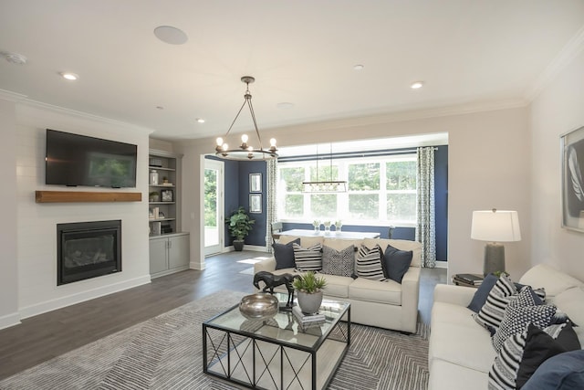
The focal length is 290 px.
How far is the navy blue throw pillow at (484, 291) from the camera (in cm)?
252.9
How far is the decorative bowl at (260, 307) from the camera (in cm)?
256.6
